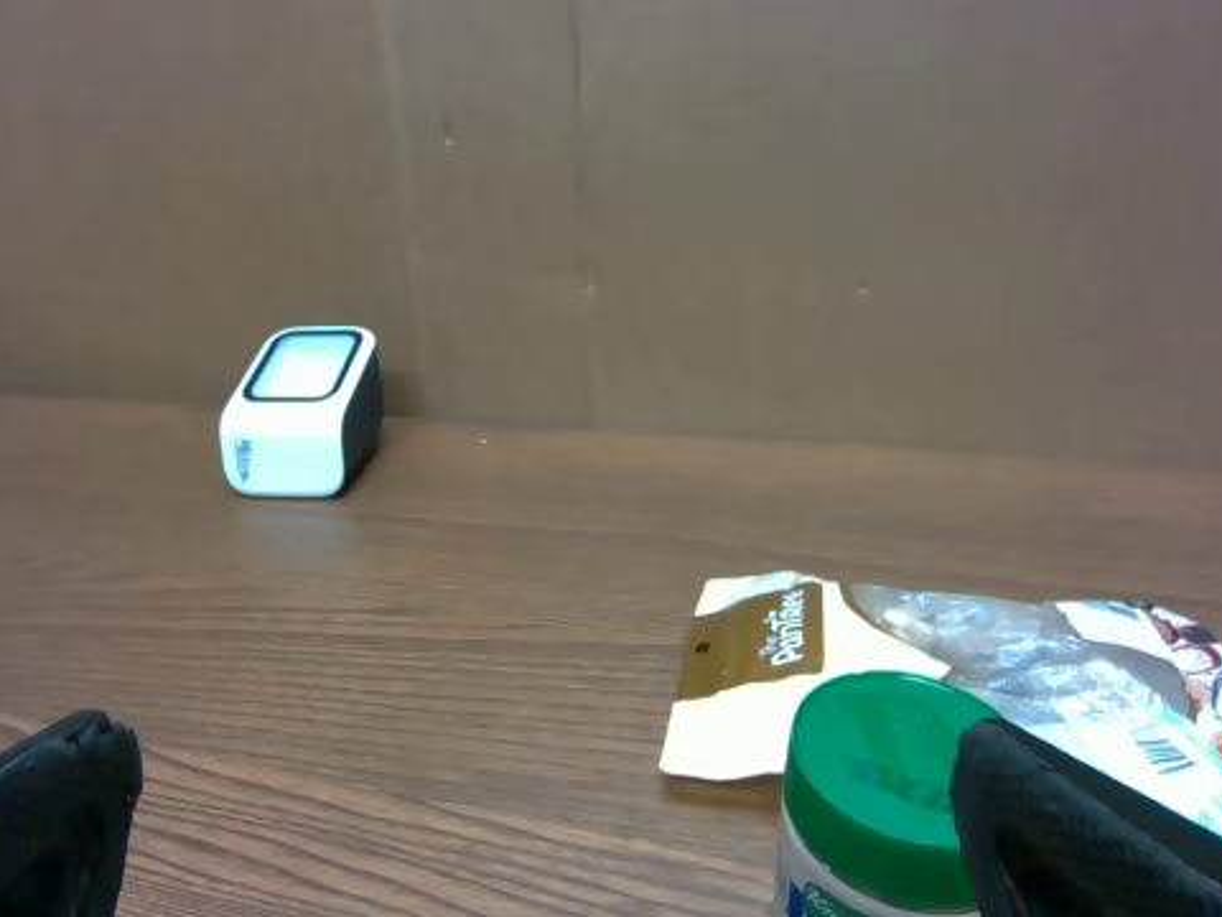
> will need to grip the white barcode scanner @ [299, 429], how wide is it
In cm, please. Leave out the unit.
11.3
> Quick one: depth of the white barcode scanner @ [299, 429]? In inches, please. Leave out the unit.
21.7
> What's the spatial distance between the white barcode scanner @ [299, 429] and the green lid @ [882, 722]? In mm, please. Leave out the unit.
423
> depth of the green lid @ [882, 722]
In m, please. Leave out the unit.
0.236
